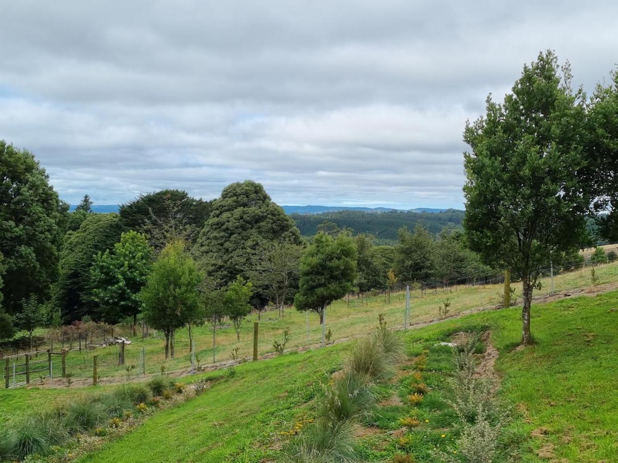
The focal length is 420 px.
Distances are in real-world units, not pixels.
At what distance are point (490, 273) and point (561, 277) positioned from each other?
19.1 meters

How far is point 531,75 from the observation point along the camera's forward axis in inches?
376

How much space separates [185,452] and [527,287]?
8.24 m

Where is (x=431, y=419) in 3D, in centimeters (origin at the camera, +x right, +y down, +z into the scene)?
(200, 307, 684)

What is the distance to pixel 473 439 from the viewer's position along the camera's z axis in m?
5.01

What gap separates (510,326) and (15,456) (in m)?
12.7

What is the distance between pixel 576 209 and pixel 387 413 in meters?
6.06

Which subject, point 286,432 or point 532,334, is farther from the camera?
point 532,334

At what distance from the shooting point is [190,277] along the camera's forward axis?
69.1 feet

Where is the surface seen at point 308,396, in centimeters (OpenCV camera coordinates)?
(-1, 358, 904)

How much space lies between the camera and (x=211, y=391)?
13070 mm

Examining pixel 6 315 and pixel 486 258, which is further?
pixel 6 315

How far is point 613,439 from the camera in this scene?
5207 mm

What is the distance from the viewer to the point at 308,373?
1098 cm

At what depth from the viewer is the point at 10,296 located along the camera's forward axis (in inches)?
925

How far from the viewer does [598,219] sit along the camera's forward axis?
945 cm

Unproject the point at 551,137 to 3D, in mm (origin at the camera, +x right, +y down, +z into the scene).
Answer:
(5216, -2023, 8992)

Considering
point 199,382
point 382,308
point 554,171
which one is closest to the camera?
point 554,171

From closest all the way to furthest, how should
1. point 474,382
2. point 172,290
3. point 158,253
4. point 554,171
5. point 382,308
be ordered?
1. point 474,382
2. point 554,171
3. point 172,290
4. point 382,308
5. point 158,253

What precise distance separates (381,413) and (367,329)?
10.4 meters

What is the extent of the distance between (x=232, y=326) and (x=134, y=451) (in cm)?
2216

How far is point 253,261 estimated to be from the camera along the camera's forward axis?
3809cm

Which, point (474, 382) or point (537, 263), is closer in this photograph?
point (474, 382)
